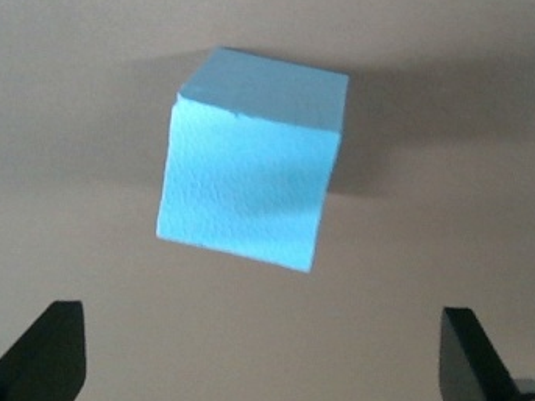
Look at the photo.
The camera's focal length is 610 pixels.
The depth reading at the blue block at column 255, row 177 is eight inches.
